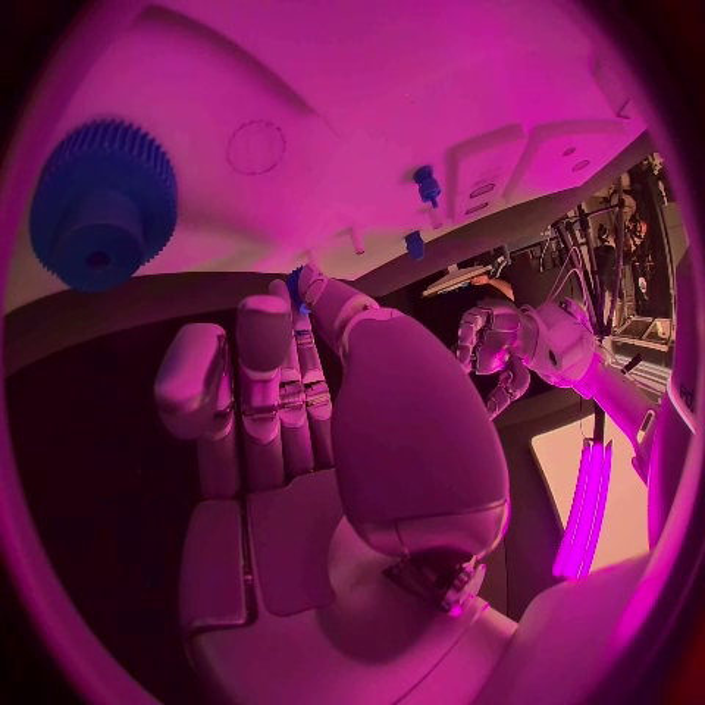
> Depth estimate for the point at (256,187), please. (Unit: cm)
~6.9 cm
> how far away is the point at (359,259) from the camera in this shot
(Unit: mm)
~221 mm
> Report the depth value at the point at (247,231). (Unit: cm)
~9.3 cm
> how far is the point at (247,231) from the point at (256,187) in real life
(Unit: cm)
~2.9 cm
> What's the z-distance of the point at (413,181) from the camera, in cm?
~10.6 cm
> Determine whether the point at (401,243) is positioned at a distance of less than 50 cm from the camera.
yes
